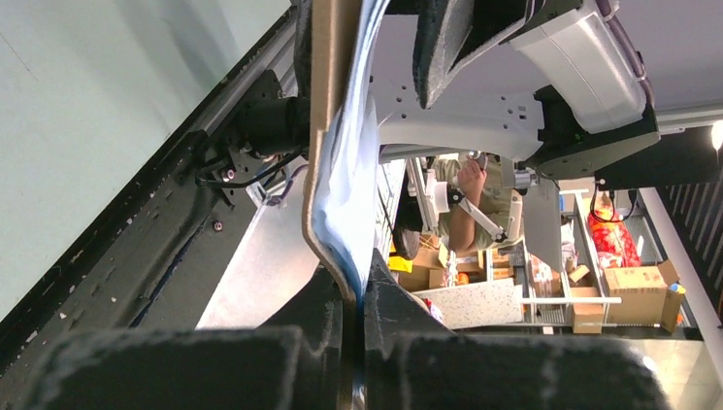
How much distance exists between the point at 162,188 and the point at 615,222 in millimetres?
4613

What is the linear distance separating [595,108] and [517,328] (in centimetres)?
394.7

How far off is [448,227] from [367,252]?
159.6cm

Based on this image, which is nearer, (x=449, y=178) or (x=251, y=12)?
(x=251, y=12)

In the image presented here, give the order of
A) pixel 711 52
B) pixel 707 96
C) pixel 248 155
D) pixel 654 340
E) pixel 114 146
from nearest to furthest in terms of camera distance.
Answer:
pixel 114 146 < pixel 248 155 < pixel 711 52 < pixel 707 96 < pixel 654 340

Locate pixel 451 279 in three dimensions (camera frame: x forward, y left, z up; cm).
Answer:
(400.2, -86.3, -71.1)

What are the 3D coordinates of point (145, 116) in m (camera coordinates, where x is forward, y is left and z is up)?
(0.357, 0.187, 0.076)

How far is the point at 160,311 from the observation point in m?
0.351

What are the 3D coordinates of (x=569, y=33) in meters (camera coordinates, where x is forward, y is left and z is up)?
(0.289, -0.145, 0.120)

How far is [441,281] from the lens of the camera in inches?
153.10

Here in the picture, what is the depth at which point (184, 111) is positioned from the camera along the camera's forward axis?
0.404 m

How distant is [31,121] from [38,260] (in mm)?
90

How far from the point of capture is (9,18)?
0.855ft

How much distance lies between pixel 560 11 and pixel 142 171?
0.340 meters

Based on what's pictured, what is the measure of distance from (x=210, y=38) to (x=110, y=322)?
30.2 centimetres

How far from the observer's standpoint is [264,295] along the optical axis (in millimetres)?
501

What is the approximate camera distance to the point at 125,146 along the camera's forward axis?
1.100 ft

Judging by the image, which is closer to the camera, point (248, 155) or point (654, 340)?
point (248, 155)

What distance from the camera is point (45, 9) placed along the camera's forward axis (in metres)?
0.282

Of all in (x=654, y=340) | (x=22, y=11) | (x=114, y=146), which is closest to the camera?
(x=22, y=11)

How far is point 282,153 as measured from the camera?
1.574 ft

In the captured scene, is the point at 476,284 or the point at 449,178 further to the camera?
the point at 476,284

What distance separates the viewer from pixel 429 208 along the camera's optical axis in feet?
4.773
